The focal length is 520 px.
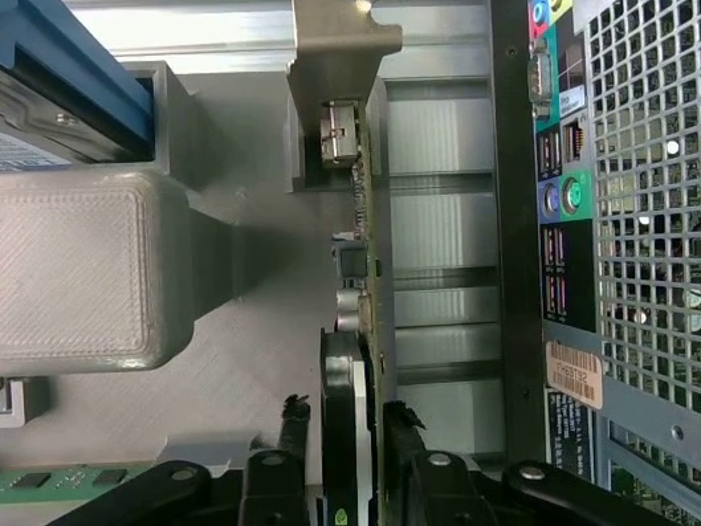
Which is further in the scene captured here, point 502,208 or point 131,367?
point 502,208

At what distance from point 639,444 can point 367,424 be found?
11.0cm

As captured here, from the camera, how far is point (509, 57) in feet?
0.67

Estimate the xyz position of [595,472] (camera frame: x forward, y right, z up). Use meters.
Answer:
(0.207, 0.096, -0.082)

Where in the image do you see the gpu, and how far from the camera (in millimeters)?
(359, 308), 140 millimeters

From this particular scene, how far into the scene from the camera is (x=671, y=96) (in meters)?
0.13

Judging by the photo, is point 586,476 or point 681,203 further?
point 586,476

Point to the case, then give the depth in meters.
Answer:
(671, 203), 0.135 meters

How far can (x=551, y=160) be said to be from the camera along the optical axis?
192 millimetres

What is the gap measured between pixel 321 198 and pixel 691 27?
130 millimetres

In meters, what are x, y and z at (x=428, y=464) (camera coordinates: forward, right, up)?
(0.103, 0.015, -0.040)

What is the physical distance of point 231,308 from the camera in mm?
210

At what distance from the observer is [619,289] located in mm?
159

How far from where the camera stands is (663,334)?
140 mm

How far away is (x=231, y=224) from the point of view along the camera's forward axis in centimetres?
20.9

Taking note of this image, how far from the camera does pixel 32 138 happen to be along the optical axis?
134mm

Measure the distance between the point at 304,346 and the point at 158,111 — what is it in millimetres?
105

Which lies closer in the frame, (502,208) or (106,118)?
(106,118)

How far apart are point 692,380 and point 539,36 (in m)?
0.13
